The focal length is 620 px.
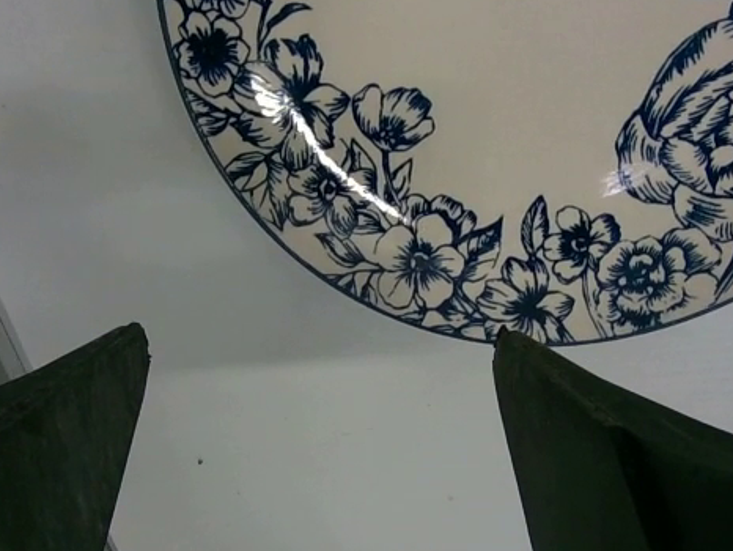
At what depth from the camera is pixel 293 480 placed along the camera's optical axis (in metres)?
0.273

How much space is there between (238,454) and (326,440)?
41 millimetres

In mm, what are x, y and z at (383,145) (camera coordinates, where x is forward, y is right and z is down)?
(192, 5, -41)

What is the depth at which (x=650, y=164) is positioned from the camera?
0.188m

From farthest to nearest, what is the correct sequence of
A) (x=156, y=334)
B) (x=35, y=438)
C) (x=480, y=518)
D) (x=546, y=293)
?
(x=480, y=518), (x=156, y=334), (x=546, y=293), (x=35, y=438)

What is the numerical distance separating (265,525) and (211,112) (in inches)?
7.81

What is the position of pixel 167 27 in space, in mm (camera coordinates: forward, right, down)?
(165, -54, -68)

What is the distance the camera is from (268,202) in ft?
0.620

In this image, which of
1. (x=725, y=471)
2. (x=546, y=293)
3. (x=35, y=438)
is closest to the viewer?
(x=725, y=471)

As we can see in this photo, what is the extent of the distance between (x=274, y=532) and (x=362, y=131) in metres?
0.198

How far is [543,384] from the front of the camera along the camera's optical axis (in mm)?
114

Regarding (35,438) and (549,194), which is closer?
(35,438)

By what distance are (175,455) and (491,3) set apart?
221mm

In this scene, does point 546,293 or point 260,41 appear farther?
point 546,293

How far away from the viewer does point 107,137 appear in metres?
0.207

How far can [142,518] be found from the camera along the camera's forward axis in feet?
0.964

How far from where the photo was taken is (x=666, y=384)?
23.4 centimetres

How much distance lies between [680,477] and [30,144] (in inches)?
8.60

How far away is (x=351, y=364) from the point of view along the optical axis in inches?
9.52

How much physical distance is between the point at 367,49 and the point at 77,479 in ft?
0.452

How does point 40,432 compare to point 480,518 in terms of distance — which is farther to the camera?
point 480,518

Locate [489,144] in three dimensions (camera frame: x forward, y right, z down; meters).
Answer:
(0.192, 0.038, -0.041)

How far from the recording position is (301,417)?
0.841 feet
